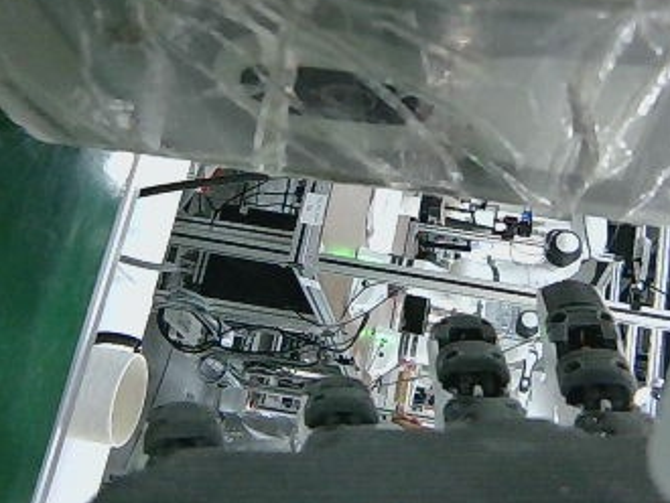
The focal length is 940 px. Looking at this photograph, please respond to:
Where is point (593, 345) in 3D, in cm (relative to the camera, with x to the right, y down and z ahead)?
(5.8, 2.1, 21.1)

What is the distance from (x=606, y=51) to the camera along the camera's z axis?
0.330 ft

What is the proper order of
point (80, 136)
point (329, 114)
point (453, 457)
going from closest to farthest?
point (453, 457), point (329, 114), point (80, 136)

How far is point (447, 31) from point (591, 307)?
0.426 ft

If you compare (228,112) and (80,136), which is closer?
(228,112)

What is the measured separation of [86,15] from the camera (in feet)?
0.390

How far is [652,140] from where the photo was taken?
12.1 centimetres

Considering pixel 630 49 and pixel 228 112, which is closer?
pixel 630 49

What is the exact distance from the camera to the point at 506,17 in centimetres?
9.7

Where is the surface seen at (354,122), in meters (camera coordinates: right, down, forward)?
(0.003, -0.019, 0.135)

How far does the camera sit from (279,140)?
0.490 feet

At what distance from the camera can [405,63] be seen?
0.114 m

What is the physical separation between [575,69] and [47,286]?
0.175 metres

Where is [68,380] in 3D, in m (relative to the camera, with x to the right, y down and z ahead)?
(-0.075, 0.036, 0.273)

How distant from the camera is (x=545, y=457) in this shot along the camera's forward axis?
0.322 ft

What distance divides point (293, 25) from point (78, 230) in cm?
16.4

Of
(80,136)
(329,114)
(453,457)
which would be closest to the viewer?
(453,457)

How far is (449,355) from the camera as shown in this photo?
21.7 centimetres

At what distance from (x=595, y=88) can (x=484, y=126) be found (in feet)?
0.069

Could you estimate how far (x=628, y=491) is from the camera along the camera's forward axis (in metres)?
0.091

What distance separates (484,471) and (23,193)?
0.158 metres

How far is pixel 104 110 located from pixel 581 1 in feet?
0.288

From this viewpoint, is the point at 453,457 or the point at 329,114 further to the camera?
the point at 329,114
